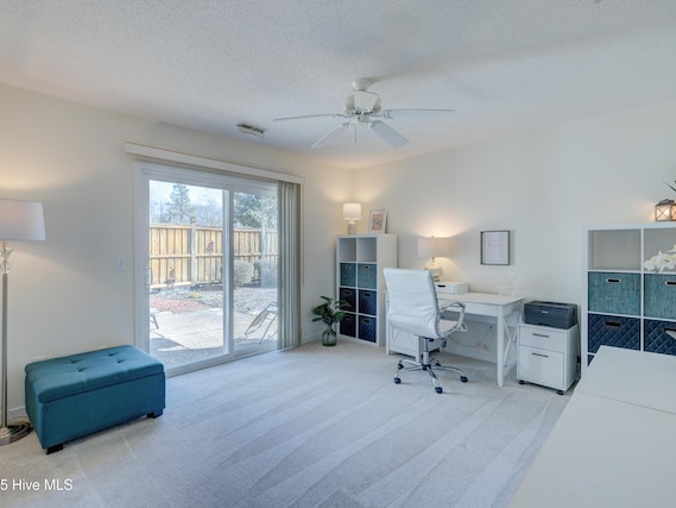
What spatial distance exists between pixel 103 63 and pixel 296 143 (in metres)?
1.98

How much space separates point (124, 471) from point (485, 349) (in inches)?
133

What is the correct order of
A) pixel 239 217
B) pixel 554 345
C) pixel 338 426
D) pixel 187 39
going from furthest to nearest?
pixel 239 217, pixel 554 345, pixel 338 426, pixel 187 39

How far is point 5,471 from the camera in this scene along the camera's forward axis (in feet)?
6.53

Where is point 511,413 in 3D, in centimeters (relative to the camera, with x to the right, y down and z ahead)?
(131, 120, 259)

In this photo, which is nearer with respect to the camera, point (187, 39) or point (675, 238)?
point (187, 39)

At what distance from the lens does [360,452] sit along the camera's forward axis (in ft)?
6.98

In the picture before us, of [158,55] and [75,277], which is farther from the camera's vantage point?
[75,277]

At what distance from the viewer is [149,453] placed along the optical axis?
2.15 metres

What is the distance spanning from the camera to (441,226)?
4.21 metres

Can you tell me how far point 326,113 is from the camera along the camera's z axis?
3.06 m

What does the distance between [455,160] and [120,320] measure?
3826 millimetres

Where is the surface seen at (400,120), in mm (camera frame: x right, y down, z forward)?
(572, -1203, 3134)

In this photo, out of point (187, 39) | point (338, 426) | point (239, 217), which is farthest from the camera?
point (239, 217)

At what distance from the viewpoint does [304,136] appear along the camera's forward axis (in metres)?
3.66

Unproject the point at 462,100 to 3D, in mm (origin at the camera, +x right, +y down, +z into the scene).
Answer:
(998, -1223, 2756)

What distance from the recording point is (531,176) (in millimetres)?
3501

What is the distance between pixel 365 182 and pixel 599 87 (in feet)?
9.61

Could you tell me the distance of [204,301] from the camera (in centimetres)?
365

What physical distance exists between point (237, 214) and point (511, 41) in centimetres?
298

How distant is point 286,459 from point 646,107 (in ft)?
12.6

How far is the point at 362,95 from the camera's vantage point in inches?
88.5

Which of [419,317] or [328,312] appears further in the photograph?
[328,312]
